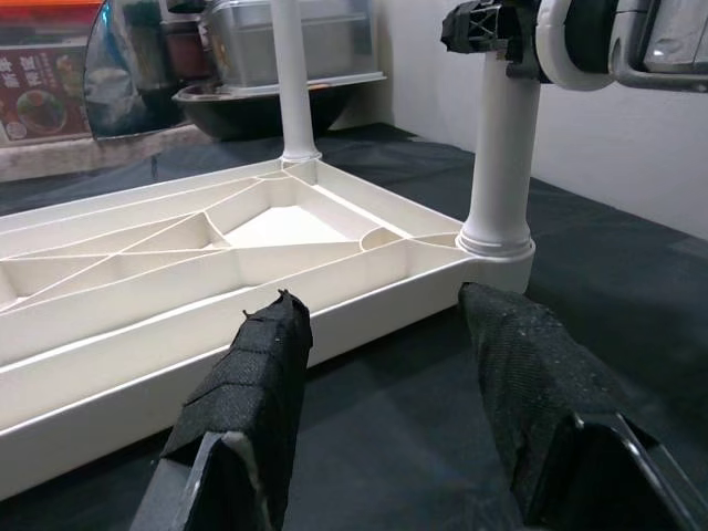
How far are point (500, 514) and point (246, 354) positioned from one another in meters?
0.13

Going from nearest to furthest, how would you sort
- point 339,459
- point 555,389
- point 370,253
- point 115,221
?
point 555,389 → point 339,459 → point 370,253 → point 115,221

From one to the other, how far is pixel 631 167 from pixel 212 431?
48.1cm

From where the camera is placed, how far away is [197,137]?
969mm

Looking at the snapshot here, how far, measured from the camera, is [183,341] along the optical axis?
8.57 inches

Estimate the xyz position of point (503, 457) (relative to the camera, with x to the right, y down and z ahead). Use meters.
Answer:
(0.026, 0.034, 0.078)

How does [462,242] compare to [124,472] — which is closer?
[124,472]

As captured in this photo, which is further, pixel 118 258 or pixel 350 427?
pixel 118 258

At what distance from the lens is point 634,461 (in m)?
0.06

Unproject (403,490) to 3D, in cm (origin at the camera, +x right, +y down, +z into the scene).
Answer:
(1.7, 8.5, 16.7)

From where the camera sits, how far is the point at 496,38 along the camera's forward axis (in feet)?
0.70

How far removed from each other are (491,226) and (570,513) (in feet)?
0.70

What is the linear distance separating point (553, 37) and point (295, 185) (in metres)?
0.30

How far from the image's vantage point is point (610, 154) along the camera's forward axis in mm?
446

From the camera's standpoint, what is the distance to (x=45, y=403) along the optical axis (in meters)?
0.20

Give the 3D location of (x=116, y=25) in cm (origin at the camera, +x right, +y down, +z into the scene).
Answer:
(-48.4, -48.2, 89.6)

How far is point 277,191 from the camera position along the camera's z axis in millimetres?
443

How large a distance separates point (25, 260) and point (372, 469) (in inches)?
11.09

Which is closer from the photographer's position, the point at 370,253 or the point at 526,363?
the point at 526,363

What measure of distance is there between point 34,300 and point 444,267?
0.23 metres

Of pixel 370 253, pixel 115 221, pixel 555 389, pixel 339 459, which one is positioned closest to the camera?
pixel 555 389

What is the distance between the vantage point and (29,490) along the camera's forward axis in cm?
17.6

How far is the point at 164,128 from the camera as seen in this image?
1001 millimetres
